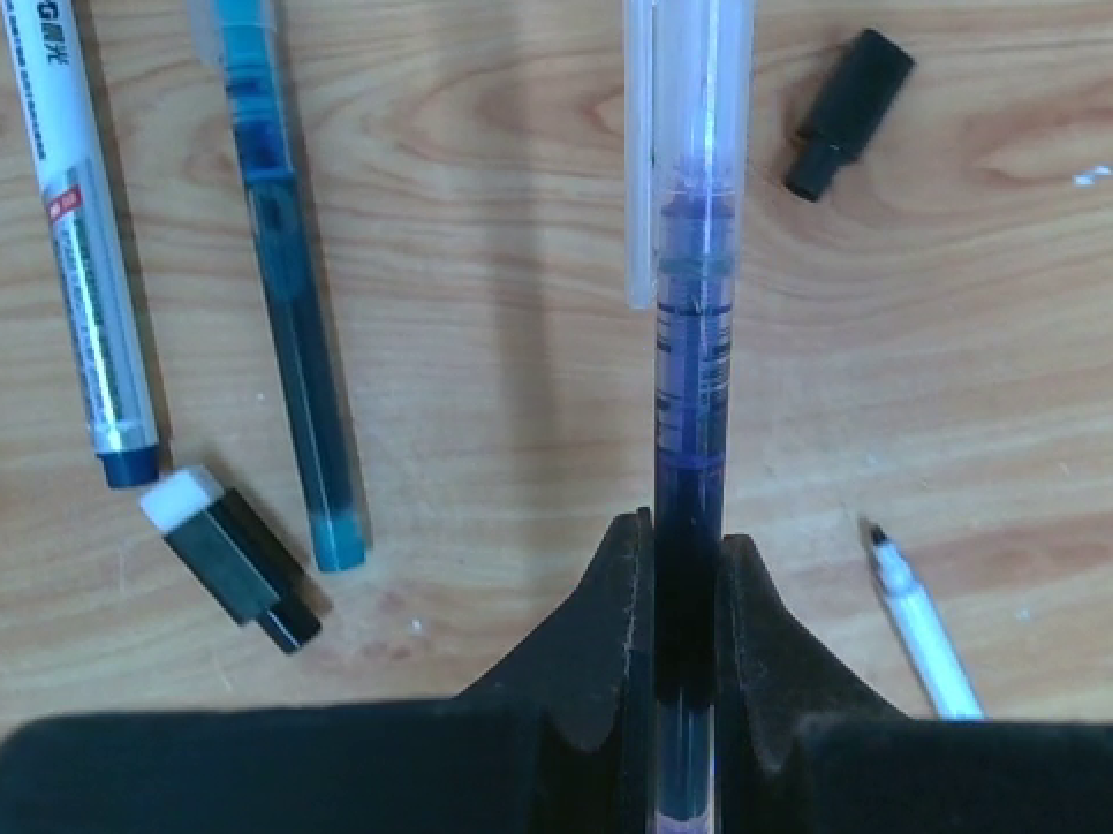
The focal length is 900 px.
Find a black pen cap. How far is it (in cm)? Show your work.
Position in the image: (206, 521)
Opposite edges: (169, 478), (308, 641)
Size in the image = sqrt((308 - 169)^2 + (641 - 478)^2) = 214 px
True size: about 4.1 cm
Distance from the camera = focal length * true size / size in the image = 900 * 4.1 / 214 = 17.2 cm
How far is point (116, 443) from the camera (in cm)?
16.4
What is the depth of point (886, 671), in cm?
21.2
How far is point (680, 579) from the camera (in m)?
0.117
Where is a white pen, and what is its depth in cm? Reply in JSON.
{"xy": [922, 632], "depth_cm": 20.4}
